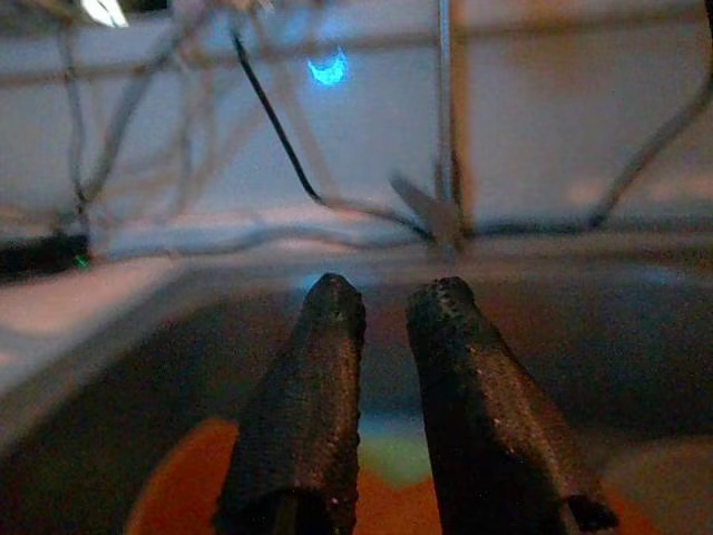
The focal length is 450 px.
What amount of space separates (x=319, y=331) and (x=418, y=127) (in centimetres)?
39.7

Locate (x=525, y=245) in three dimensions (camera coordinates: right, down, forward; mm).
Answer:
(165, -14, 428)

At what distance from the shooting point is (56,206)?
50.8 cm

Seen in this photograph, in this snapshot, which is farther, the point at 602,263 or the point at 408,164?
the point at 408,164

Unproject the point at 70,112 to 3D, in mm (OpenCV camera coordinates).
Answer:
(-303, -158, 469)

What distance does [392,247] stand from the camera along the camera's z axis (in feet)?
1.484

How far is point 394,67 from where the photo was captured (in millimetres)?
422

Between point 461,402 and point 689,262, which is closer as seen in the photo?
point 461,402

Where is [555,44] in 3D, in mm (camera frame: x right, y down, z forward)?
(184, -198, 403)

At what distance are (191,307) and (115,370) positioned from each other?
88 millimetres

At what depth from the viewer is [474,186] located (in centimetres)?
46.3

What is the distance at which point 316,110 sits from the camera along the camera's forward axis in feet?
1.480

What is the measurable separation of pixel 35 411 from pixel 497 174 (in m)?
0.422

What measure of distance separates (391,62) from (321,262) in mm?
202

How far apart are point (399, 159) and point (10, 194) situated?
1.475 feet

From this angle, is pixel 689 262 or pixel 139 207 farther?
pixel 139 207

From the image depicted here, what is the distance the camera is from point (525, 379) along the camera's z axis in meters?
0.067

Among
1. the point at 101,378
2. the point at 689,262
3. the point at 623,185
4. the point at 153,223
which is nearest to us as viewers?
the point at 101,378

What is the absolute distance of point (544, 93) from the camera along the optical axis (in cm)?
42.1

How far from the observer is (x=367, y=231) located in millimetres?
468

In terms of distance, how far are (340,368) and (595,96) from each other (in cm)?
45.4

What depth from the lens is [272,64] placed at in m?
0.436

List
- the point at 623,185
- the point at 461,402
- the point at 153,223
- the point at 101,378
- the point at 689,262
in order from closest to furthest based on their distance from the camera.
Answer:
the point at 461,402 < the point at 101,378 < the point at 689,262 < the point at 623,185 < the point at 153,223
